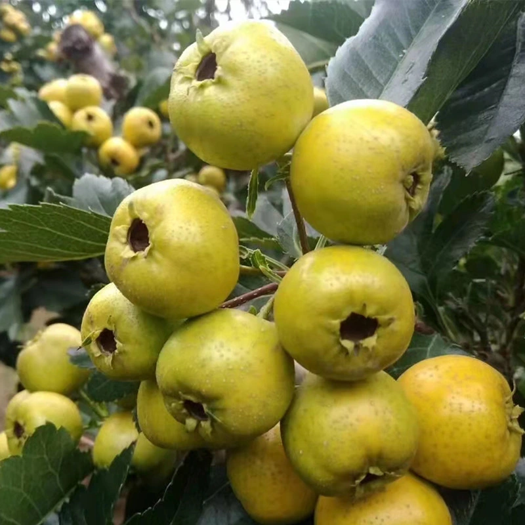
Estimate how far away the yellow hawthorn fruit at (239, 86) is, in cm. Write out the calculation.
Opposite edges: (239, 21), (239, 170)
Actual span ≈ 2.5 cm
Apparent span = 170 − 21 = 149 px
Focal length ≈ 500 px
Distance from the camera = focal length × actual span ÷ apparent span = 500 × 2.5 ÷ 149 = 8.4 cm
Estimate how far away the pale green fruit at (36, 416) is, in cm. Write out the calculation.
Opposite edges: (4, 423), (82, 422)
Actual span ≈ 2.4 cm
Apparent span = √((82 − 4)² + (423 − 422)²) = 78 px
Distance from the camera = focal length × actual span ÷ apparent span = 500 × 2.4 ÷ 78 = 15.4 cm
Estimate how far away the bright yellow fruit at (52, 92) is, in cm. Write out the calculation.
Opposite edges: (38, 90), (65, 90)
Actual span ≈ 2.1 cm
Apparent span = 65 − 38 = 27 px
Distance from the camera = focal length × actual span ÷ apparent span = 500 × 2.1 ÷ 27 = 38.9 cm
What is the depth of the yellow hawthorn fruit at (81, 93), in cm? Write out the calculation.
Opposite edges: (65, 93), (102, 93)
Actual span ≈ 2.8 cm
Apparent span = 102 − 65 = 37 px
Distance from the camera = focal length × actual span ÷ apparent span = 500 × 2.8 ÷ 37 = 37.8 cm
